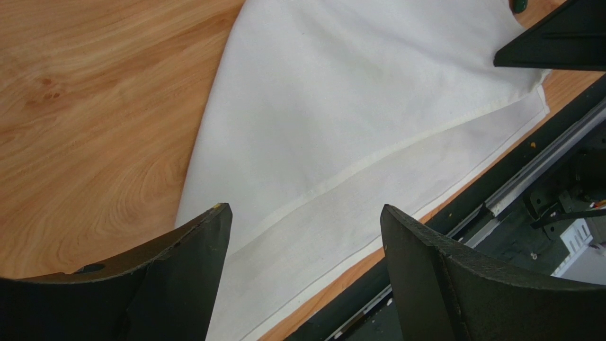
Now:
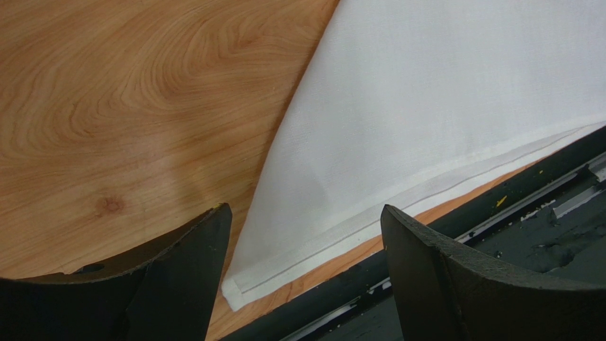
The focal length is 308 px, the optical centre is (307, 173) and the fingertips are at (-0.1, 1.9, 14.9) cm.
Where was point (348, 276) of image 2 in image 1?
[302, 333]
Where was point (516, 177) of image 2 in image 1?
[432, 222]
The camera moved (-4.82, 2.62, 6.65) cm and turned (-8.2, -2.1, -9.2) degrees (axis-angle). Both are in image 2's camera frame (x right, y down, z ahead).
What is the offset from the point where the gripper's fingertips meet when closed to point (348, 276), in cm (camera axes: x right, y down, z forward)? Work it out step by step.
In image 1: (302, 333)
Lens distortion: small
Corrected for the turn = (302, 333) rotated by (8.2, 2.1, 9.2) degrees = (293, 279)
Parallax in x = 293 − 348 = -55 px
Pixels from centre = 293 − 307 = -14 px
Depth = (focal length × move right − pixels from centre × move ahead) / parallax = (308 × (-4.82) − (-14) × 6.65) / (-55) = (-1484.56 − (-93.1)) / (-55) = -1391.46 / (-55) = 25.3 cm
Right of the camera = (x − centre x) × depth / focal length = (348 − 307) × 25.3 / 308 = 3.4 cm
Down from the camera = (y − centre y) × depth / focal length = (276 − 173) × 25.3 / 308 = 8.5 cm
Offset = (right, down, depth) − fingertips = (3.4, 8.5, 25.3) − (-0.1, 1.9, 14.9) = (3.5, 6.6, 10.4) cm
If I closed now, would that point be between the fingertips? no
